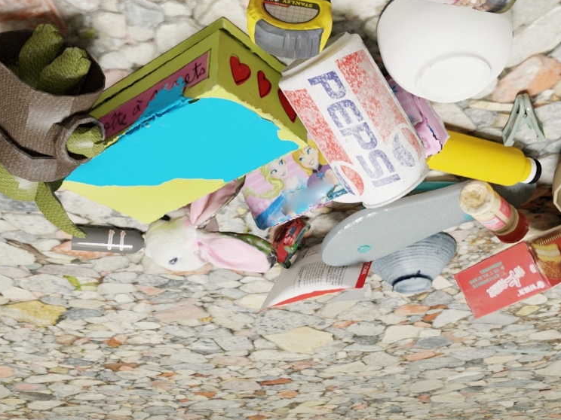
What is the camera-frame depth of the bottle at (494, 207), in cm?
78.7
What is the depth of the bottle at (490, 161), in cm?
73.7
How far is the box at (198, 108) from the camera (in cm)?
63.9
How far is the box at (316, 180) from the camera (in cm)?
68.4
